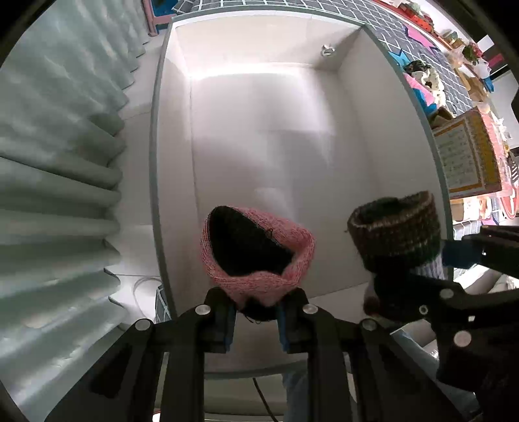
> narrower than 9.5 centimetres, the pink knitted hat at [258, 255]? Yes or no?
yes
> How far away does the pink knitted hat at [258, 255] sit from the point where this was shot? No need to be exact. Spell it out.
nine centimetres
